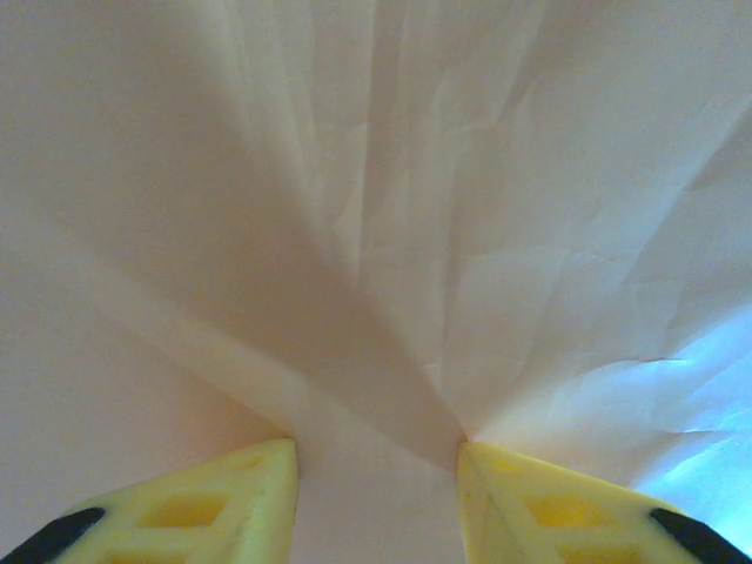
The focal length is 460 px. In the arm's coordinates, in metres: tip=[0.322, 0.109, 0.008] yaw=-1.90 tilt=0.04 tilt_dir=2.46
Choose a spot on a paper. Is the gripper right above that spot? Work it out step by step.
Paper: at (397, 229)
Where the gripper would land: (378, 464)
Error right in the image ~ 0.003 m
Error up in the image ~ 0.051 m
Image right, in the arm's axes = (cos(yaw), sin(yaw)) = (cos(-1.90), sin(-1.90)) = (-0.323, -0.946)
Image up, in the arm's axes = (-sin(yaw), cos(yaw)) = (0.946, -0.323)
Move = error right * image right + error up * image up = 0.003 * (-0.323, -0.946) + 0.051 * (0.946, -0.323) = (0.047, -0.019) m
Target = tip + move = (0.322, 0.109) + (0.047, -0.019) = (0.369, 0.090) m
Length of the move = sqrt(0.047**2 + (-0.019)**2) = 0.051 m
Lined up (within 0.02 m)? 0.051 >= 0.02, so no
